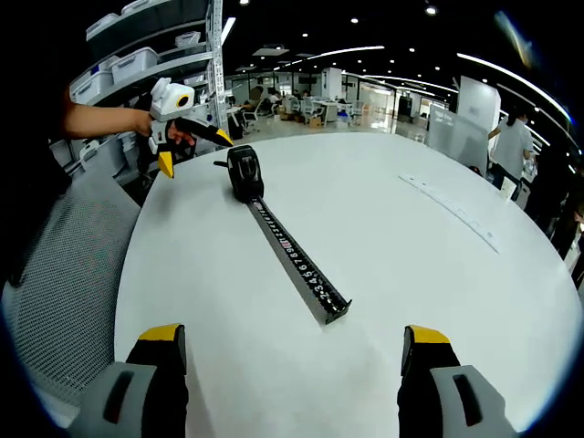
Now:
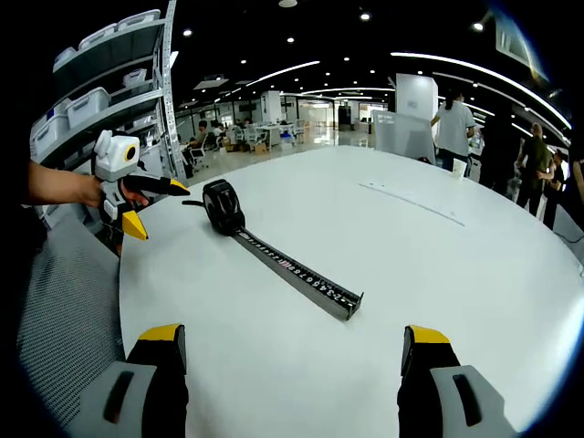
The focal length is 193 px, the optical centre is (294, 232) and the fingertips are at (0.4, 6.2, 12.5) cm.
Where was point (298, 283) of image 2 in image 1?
[291, 268]
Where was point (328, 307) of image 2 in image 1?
[311, 305]
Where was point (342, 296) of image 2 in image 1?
[329, 296]
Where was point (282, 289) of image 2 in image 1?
[276, 271]
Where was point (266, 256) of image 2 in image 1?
[271, 232]
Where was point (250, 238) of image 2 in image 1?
[262, 209]
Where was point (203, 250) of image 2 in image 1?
[216, 212]
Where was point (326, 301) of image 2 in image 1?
[310, 298]
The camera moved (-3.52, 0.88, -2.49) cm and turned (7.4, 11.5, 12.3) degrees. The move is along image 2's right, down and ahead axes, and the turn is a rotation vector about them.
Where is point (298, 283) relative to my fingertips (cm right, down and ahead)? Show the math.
In image 1: (291, 268)
Lens distortion: small
Corrected for the turn = (291, 268) rotated by (-7.4, -11.5, -12.3) degrees = (262, 300)
Shift in x = 262 - 298 = -36 px
Pixels from centre = 262 - 294 = -32 px
Depth = (focal length · move right - pixels from centre · move ahead) / shift = (193 · (-3.52) - (-32) · (-2.49)) / (-36) = (-679.36 - 79.68) / (-36) = -759.04 / (-36) = 21.1 cm
Right of the camera = (x - centre x) · depth / focal length = (298 - 294) · 21.1 / 193 = 0.4 cm
Down from the camera = (y - centre y) · depth / focal length = (283 - 232) · 21.1 / 193 = 5.6 cm
From the fingertips = (right, down, depth) - fingertips = (0.4, 5.6, 21.1) - (0.4, 6.2, 12.5) = (0.0, -0.6, 8.6) cm
Between the fingers? no
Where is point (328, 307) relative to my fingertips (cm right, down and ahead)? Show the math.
In image 1: (311, 305)
Lens distortion: small
Corrected for the turn = (311, 305) rotated by (-7.4, -11.5, -12.3) degrees = (291, 333)
Shift in x = 291 - 328 = -37 px
Pixels from centre = 291 - 294 = -3 px
Depth = (focal length · move right - pixels from centre · move ahead) / shift = (193 · (-3.52) - (-3) · (-2.49)) / (-37) = (-679.36 - 7.47) / (-37) = -686.83 / (-37) = 18.6 cm
Right of the camera ≈ 3.4 cm
Down from the camera ≈ 7.7 cm
From the fingertips = (right, down, depth) - fingertips = (3.4, 7.7, 18.6) - (0.4, 6.2, 12.5) = (3.0, 1.5, 6.1) cm
Between the fingers? no
